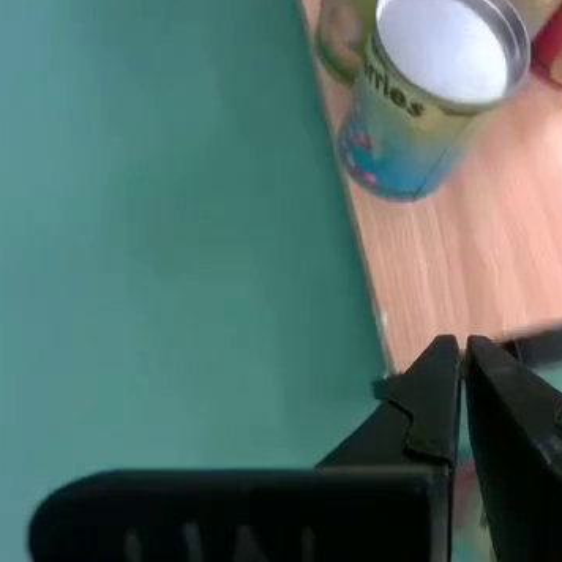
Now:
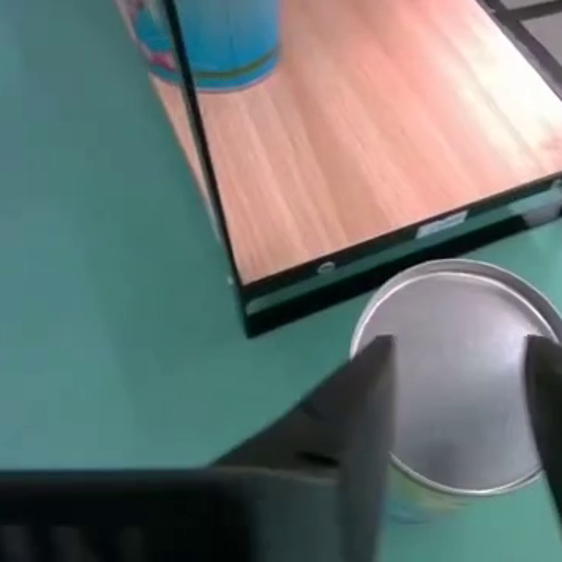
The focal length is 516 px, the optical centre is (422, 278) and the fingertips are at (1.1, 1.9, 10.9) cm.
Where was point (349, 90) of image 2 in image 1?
[498, 216]
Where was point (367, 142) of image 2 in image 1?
[503, 269]
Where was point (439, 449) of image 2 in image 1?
out of view
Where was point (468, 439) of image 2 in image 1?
out of view
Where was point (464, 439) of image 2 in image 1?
out of view
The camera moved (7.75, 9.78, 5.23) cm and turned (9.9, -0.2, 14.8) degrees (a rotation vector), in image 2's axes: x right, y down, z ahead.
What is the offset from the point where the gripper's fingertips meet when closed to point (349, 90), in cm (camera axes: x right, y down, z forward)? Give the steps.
Match in image 1: (498, 216)
Lens distortion: small
Without the rotation = (498, 216) rotated by (-9.9, 0.2, -14.8) degrees = (492, 287)
Disparity in y = 287 − 90 = 197 px
Pixels from centre = 287 − 278 = 9 px
Depth = (focal length × move down − pixels from centre × move ahead) ÷ disparity = (516 × 9.78 − 9 × 5.23) ÷ 197 = (5046.48 − 47.07) ÷ 197 = 4999.41 ÷ 197 = 25.4 cm
Right of the camera = (x − centre x) × depth ÷ focal length = (349 − 422) × 25.4 ÷ 516 = -3.6 cm
Down from the camera = (y − centre y) × depth ÷ focal length = (90 − 278) × 25.4 ÷ 516 = -9.3 cm
Offset = (right, down, depth) − fingertips = (-3.6, -9.3, 25.4) − (1.1, 1.9, 10.9) = (-4.7, -11.2, 14.5) cm
Would the fingertips close on that exact spot? no
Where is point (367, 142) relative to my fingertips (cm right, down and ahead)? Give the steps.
Match in image 1: (503, 269)
Lens distortion: small
Without the rotation = (503, 269) rotated by (-9.9, 0.2, -14.8) degrees = (512, 337)
Disparity in y = 337 − 142 = 195 px
Pixels from centre = 337 − 278 = 59 px
Depth = (focal length × move down − pixels from centre × move ahead) ÷ disparity = (516 × 9.78 − 59 × 5.23) ÷ 195 = (5046.48 − 308.57) ÷ 195 = 4737.91 ÷ 195 = 24.3 cm
Right of the camera = (x − centre x) × depth ÷ focal length = (367 − 422) × 24.3 ÷ 516 = -2.6 cm
Down from the camera = (y − centre y) × depth ÷ focal length = (142 − 278) × 24.3 ÷ 516 = -6.4 cm
Offset = (right, down, depth) − fingertips = (-2.6, -6.4, 24.3) − (1.1, 1.9, 10.9) = (-3.7, -8.3, 13.4) cm
Would the fingertips close on that exact spot? no
